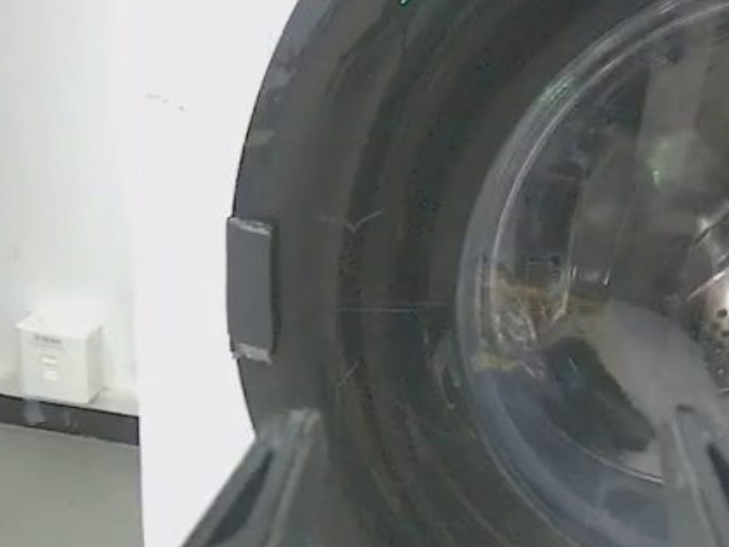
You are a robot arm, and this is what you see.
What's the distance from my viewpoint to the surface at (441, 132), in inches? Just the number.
14.2
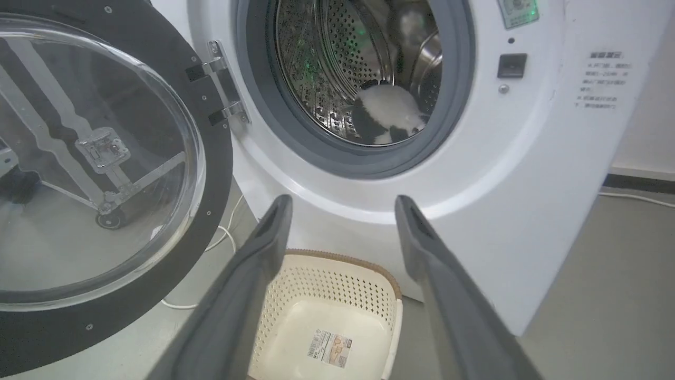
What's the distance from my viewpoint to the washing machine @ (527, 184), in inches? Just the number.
10.8
